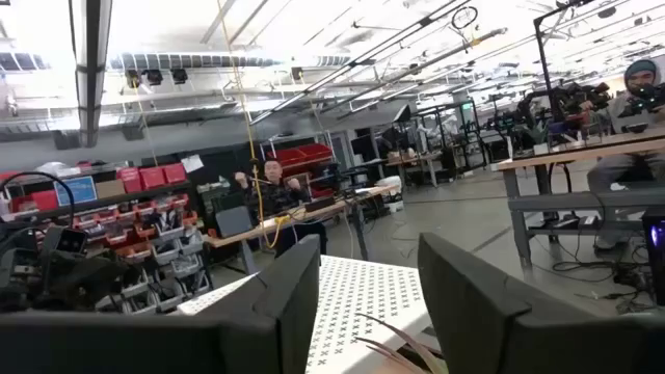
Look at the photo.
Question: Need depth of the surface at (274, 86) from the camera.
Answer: About 5022 millimeters from the camera.

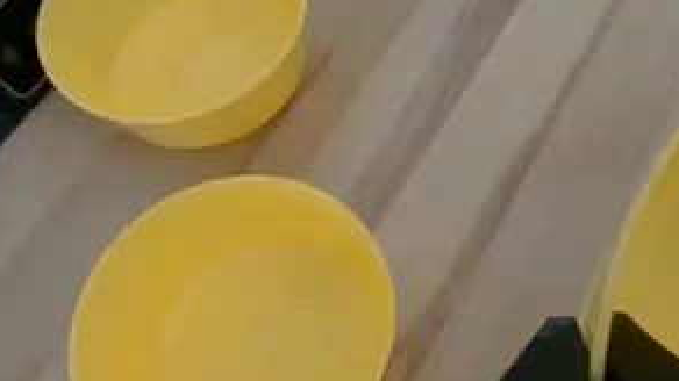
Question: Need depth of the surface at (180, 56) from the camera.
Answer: About 396 millimeters from the camera.

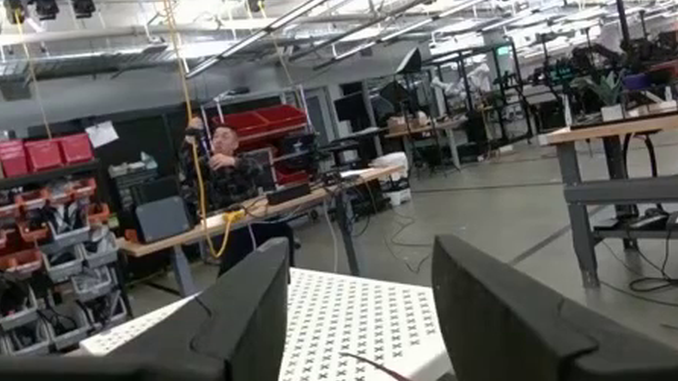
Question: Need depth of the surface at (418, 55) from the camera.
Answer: About 5522 millimeters from the camera.

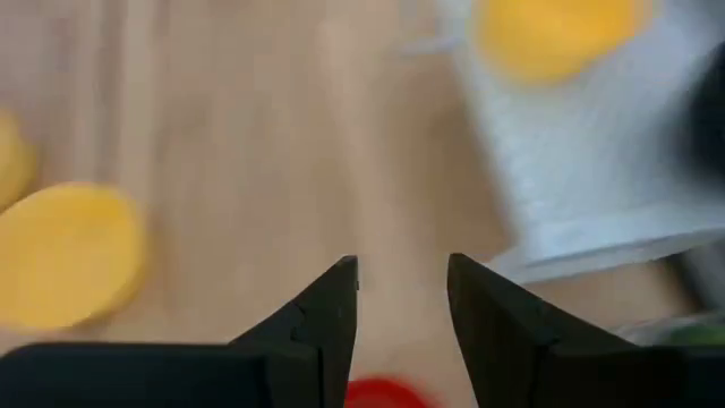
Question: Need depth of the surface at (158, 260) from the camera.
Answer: About 332 millimeters from the camera.

